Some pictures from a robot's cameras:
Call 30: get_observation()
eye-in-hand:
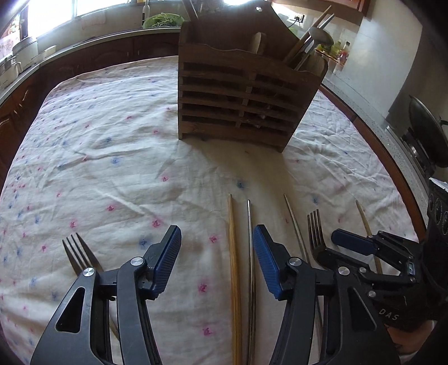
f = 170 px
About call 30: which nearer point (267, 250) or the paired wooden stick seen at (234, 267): point (267, 250)
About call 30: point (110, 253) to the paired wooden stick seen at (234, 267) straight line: 105 mm
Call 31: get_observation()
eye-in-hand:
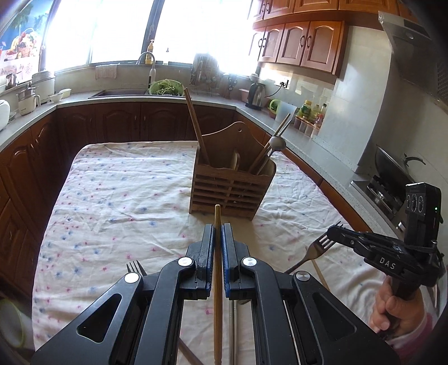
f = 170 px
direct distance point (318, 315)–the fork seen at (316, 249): 182 mm
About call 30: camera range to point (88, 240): 112 mm
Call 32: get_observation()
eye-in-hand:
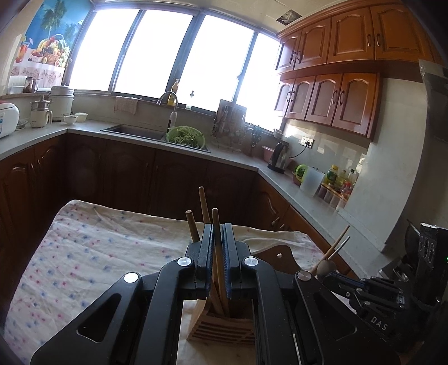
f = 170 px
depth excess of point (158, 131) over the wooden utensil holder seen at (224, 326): 1306 mm
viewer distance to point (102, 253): 266 mm
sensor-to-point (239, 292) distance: 67 mm
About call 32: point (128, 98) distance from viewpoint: 1277 mm
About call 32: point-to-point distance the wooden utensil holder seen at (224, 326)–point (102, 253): 273 mm
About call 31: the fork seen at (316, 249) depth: 196 mm
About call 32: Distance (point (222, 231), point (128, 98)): 1660 mm
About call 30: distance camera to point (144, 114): 219 mm
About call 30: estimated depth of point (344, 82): 638 mm
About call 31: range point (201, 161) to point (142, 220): 161 mm
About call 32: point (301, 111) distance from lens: 1232 mm
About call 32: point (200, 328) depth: 157 mm
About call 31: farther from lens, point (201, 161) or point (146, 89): point (146, 89)
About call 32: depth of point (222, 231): 116 mm
